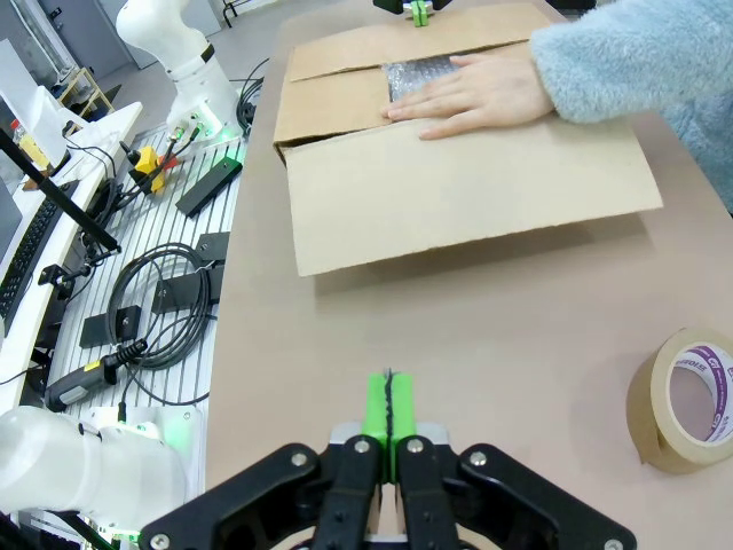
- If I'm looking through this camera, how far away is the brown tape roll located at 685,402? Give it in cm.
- 26.4 cm.
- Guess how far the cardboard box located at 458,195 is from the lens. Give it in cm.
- 33.4 cm.
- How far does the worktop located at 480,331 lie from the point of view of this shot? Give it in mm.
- 347 mm.
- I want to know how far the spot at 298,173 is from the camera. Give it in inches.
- 14.3 in.
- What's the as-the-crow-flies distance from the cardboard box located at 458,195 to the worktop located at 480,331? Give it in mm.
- 119 mm.
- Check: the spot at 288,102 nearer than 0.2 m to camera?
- No.
